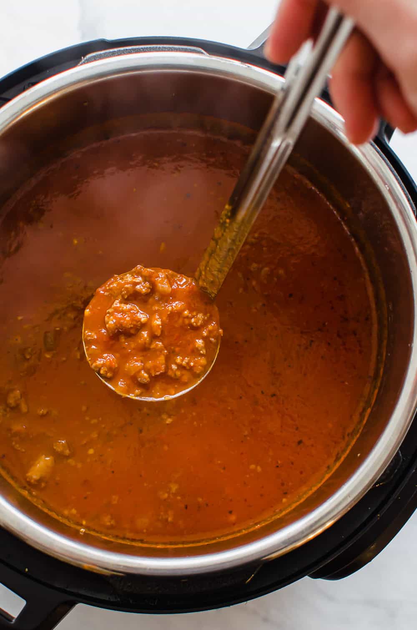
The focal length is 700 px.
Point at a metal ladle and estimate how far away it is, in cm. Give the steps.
Pixel: (268, 159)
Edges: (149, 399), (337, 11)
Apparent size = √((337 − 149)² + (399 − 11)²) = 431 px
Physical size ≈ 20.5 cm
Depth = focal length × physical size ÷ apparent size = 700 × 20.5 ÷ 431 = 33.3 cm
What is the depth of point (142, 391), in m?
0.42
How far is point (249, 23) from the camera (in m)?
0.48
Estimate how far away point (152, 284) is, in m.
0.44
